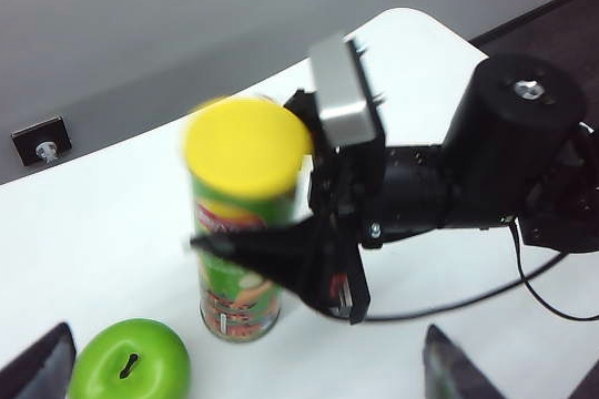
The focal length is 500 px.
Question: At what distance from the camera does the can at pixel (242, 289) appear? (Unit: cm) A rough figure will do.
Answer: 33

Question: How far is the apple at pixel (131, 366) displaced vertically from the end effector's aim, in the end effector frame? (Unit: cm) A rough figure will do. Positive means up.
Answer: -22

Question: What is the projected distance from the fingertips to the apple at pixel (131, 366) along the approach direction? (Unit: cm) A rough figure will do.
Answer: 16

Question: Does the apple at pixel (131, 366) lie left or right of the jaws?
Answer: left

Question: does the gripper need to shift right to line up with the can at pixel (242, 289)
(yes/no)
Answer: No.

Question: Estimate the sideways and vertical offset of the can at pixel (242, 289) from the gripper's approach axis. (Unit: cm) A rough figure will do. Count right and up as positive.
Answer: [-3, -17]

